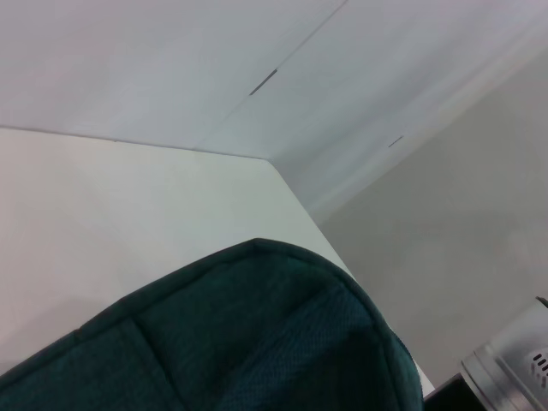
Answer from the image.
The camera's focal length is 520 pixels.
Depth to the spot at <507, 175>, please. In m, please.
About 1.496 m from the camera.

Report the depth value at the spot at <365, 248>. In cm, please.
It's roughly 164.3 cm from the lens.

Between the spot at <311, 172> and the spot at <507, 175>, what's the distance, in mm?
Looks like 740 mm.

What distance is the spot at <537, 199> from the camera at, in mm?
Somewhere near 1471 mm.

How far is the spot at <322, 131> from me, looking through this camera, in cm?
86.9 cm or so.

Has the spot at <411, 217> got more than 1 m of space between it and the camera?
Yep.

